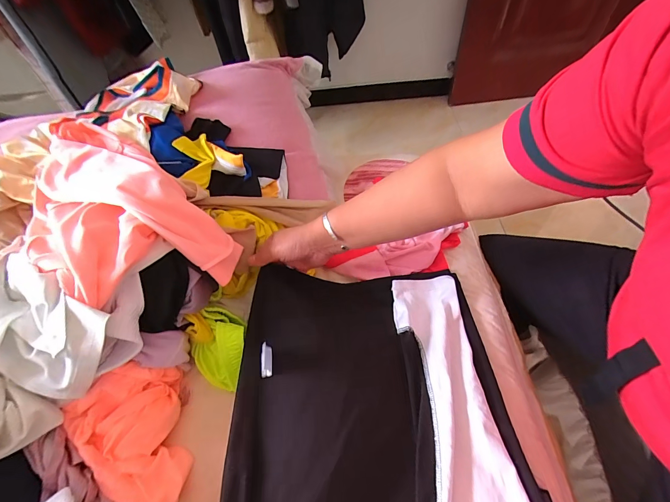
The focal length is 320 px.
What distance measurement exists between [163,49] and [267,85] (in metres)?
0.915

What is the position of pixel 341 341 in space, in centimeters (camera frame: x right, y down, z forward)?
(0.8, 12.7, 45.6)

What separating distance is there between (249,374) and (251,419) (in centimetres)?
5.1

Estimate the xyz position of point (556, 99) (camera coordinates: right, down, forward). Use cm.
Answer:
(16.8, -11.5, 24.6)

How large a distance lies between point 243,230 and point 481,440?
16.51 inches

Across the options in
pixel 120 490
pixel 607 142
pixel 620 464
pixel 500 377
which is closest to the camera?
pixel 607 142

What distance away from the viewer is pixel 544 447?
16.17 inches

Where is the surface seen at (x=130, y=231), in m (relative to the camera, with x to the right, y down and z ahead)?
(-0.241, -0.023, 0.382)

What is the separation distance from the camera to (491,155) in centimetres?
29.8

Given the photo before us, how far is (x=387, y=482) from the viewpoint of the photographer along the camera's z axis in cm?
36.3

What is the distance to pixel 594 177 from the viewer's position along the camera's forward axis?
0.247m

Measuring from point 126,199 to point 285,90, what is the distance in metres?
0.473

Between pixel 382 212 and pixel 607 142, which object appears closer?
pixel 607 142

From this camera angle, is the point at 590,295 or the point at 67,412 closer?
the point at 67,412

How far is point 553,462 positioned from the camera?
40.7 cm

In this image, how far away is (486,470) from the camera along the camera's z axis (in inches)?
14.33

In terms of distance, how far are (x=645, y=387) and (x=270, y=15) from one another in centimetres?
129.9

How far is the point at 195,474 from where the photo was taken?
407 millimetres

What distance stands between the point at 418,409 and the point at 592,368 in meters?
0.298

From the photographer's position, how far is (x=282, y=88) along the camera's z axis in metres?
0.724

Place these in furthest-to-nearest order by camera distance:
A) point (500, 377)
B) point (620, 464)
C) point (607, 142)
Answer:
point (620, 464)
point (500, 377)
point (607, 142)

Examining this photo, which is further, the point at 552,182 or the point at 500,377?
the point at 500,377

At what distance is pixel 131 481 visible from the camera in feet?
1.192
